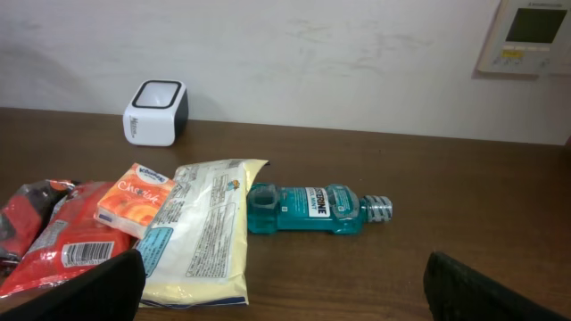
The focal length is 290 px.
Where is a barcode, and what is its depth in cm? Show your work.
Location: (82, 254)
Endpoints: (61, 256), (111, 251)
Size in the image = √((111 − 61)² + (256 − 251)²) = 50 px
Actual size ≈ 4.3 cm
Depth = focal length × actual size ÷ size in the image = 290 × 4.3 ÷ 50 = 24.9 cm
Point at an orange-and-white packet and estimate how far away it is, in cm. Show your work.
Location: (131, 201)
Endpoints: (112, 187), (156, 213)
Size in the image = √((156 − 112)² + (213 − 187)²) = 51 px
Actual size ≈ 5.5 cm
Depth = focal length × actual size ÷ size in the image = 290 × 5.5 ÷ 51 = 31.3 cm
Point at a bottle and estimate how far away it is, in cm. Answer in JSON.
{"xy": [314, 209], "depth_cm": 33.4}
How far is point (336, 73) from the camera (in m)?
0.571
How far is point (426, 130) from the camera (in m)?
0.617
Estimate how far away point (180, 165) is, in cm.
46.9
